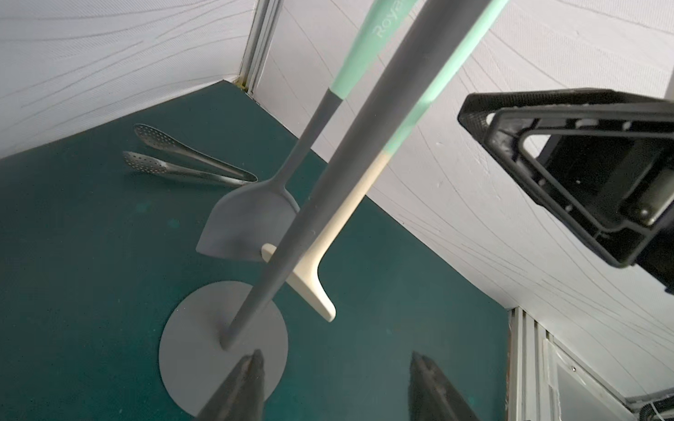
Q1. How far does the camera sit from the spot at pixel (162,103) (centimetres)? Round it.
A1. Approx. 49 centimetres

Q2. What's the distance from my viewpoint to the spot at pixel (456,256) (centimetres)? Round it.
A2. Approx. 63 centimetres

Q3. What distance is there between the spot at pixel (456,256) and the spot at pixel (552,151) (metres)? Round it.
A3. Approx. 0.52 metres

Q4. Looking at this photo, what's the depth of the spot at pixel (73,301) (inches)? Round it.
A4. Approx. 12 inches

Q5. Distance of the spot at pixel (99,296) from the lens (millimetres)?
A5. Approx. 321 millimetres

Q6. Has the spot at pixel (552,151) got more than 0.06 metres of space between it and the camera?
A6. Yes

